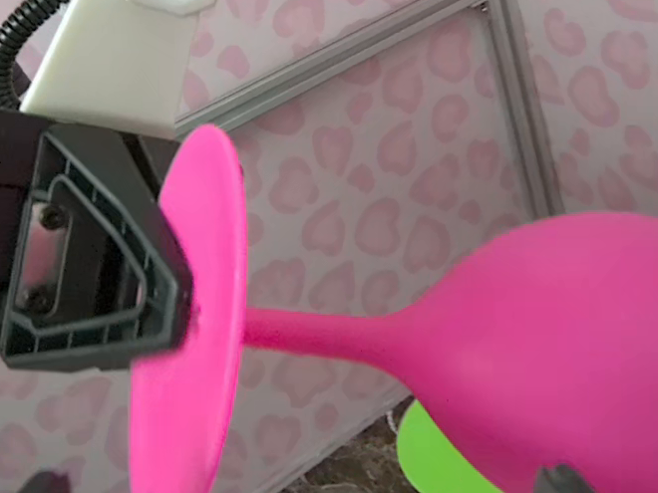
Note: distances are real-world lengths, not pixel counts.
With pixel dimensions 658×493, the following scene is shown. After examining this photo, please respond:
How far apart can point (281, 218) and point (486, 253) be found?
0.619 metres

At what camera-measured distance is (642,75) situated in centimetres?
69.3

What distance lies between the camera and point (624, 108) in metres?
0.736

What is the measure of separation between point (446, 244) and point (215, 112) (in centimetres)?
37.7

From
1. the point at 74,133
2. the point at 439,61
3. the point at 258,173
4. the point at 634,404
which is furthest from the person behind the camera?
the point at 439,61

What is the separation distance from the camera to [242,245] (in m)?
0.115

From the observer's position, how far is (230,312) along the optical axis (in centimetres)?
11.4

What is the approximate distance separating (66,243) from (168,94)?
0.191 feet

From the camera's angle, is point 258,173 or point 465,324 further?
point 258,173

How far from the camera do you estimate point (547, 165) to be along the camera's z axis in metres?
0.893

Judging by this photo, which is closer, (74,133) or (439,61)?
(74,133)

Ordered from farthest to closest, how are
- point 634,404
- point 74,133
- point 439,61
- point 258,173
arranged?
point 439,61 → point 258,173 → point 74,133 → point 634,404

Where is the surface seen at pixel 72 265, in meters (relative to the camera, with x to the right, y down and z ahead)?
(-0.071, 0.004, 0.184)

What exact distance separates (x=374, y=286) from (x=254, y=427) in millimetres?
215

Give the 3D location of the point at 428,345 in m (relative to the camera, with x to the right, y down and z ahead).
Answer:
(0.021, 0.019, 0.155)

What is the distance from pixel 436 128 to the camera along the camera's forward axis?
2.750ft

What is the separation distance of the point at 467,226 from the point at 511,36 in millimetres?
241

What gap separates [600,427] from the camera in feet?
0.488

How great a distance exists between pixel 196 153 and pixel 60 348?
0.069 metres

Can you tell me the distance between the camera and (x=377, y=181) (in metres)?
0.824

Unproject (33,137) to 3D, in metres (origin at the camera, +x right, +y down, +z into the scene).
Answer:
(-0.087, -0.030, 0.189)

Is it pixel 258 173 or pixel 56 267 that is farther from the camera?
pixel 258 173

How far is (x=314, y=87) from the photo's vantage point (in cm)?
74.8
